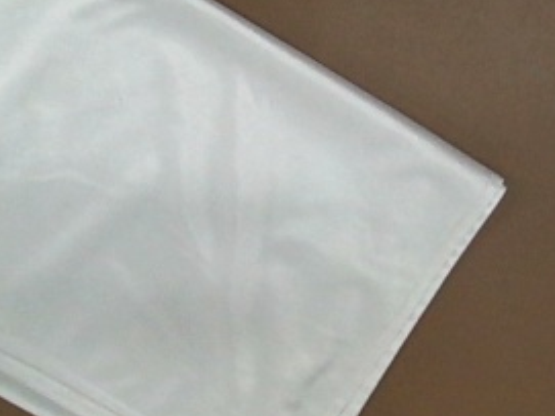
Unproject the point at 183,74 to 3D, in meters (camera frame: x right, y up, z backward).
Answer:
(-0.071, 0.102, -0.619)

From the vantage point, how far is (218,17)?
608mm

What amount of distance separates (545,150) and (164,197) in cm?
29.9

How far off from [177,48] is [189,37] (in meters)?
0.01

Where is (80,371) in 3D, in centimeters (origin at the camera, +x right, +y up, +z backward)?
(-16.1, -13.5, -66.8)

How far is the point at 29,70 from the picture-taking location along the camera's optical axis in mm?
633

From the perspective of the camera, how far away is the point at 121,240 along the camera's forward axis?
646mm

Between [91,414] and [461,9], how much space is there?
0.44m

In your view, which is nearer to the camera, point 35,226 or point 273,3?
point 273,3

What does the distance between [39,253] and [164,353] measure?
0.13 m

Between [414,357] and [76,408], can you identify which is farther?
[76,408]

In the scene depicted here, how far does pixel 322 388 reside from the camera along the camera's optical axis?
0.64 metres

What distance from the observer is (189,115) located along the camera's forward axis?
62.3 centimetres

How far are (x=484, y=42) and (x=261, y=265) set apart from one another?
0.24 meters

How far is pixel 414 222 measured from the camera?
0.61 meters

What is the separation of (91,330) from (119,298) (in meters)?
0.04

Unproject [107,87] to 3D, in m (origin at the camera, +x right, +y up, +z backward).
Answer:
(-0.130, 0.093, -0.628)

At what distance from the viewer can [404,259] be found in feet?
2.03

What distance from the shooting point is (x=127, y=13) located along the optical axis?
2.024 ft

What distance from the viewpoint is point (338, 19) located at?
600 mm
